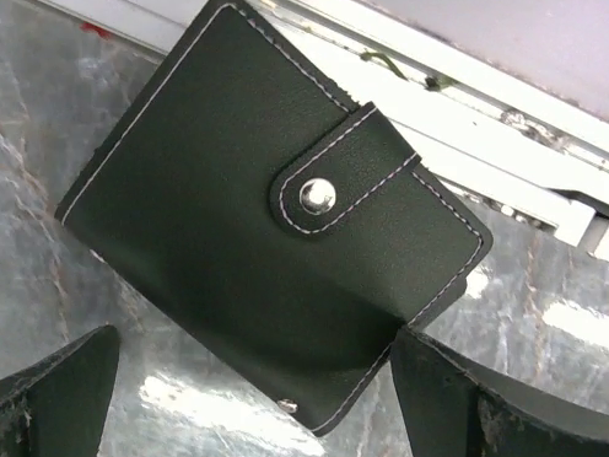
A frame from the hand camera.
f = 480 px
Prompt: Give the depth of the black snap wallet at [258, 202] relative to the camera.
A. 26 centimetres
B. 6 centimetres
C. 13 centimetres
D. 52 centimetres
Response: C. 13 centimetres

